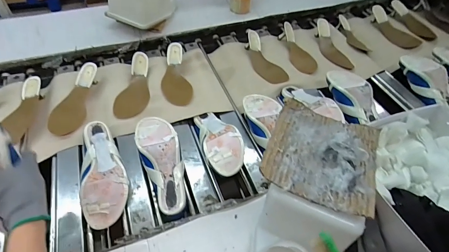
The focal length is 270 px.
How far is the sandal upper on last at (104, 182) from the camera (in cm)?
57.7
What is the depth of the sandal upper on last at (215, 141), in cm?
63.2
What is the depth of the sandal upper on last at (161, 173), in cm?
59.1
